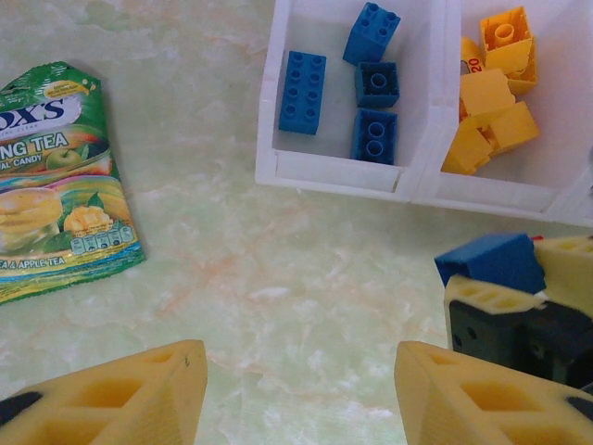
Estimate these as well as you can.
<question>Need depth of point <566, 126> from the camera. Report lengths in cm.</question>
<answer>Roughly 27.8 centimetres.</answer>
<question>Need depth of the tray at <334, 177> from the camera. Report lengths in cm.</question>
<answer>Roughly 26.9 centimetres.</answer>
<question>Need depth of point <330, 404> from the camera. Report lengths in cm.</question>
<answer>Roughly 27.4 centimetres.</answer>
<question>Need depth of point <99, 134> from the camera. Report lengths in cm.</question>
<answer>Roughly 28.1 centimetres.</answer>
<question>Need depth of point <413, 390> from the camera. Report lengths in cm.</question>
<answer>Roughly 8.0 centimetres.</answer>
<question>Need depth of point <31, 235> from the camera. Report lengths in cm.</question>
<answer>Roughly 25.5 centimetres.</answer>
